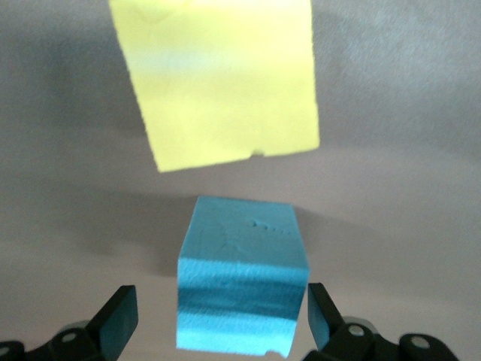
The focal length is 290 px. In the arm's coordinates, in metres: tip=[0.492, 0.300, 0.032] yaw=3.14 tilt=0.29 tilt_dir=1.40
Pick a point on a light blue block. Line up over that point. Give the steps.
Light blue block: at (243, 277)
Where the gripper would land: (223, 287)
Error right in the image ~ 0.012 m
Error up in the image ~ 0.025 m
Image right, in the arm's axes = (cos(yaw), sin(yaw)) = (cos(3.14), sin(3.14)) = (-1.000, 0.002)
Image up, in the arm's axes = (-sin(yaw), cos(yaw)) = (-0.002, -1.000)
Move = error right * image right + error up * image up = 0.012 * (-1.000, 0.002) + 0.025 * (-0.002, -1.000) = (-0.012, -0.025) m
New position = tip + move = (0.492, 0.300) + (-0.012, -0.025) = (0.480, 0.275) m
Length of the move = sqrt((-0.012)**2 + (-0.025)**2) = 0.028 m
Lined up to begin with (within 0.02 m)? 0.028 >= 0.02, so no
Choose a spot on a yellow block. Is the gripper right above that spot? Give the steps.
Yellow block: at (225, 83)
Where the gripper would land: (223, 287)
Error right in the image ~ 0.003 m
Error up in the image ~ 0.107 m
Image right, in the arm's axes = (cos(yaw), sin(yaw)) = (cos(3.14), sin(3.14)) = (-1.000, 0.002)
Image up, in the arm's axes = (-sin(yaw), cos(yaw)) = (-0.002, -1.000)
Move = error right * image right + error up * image up = 0.003 * (-1.000, 0.002) + 0.107 * (-0.002, -1.000) = (-0.003, -0.107) m
New position = tip + move = (0.492, 0.300) + (-0.003, -0.107) = (0.489, 0.193) m
Length of the move = sqrt((-0.003)**2 + (-0.107)**2) = 0.107 m
Lined up (within 0.02 m)? 0.107 >= 0.02, so no
